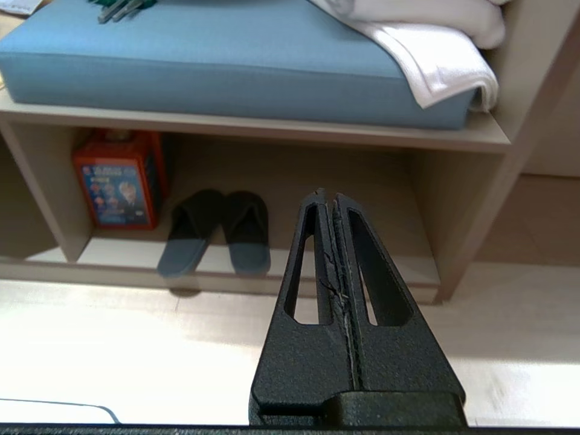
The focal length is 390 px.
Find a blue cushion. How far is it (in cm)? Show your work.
Location: (229, 58)
Edges: (0, 41), (397, 66)
Size in pixels = sqrt((397 - 0)^2 + (66 - 41)^2) = 398 px
Physical size ≈ 57.4 cm
Distance from the camera = focal length * physical size / size in pixels = 390 * 57.4 / 398 = 56.2 cm
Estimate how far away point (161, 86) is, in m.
0.57
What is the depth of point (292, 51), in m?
0.58
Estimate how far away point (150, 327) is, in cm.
80.2
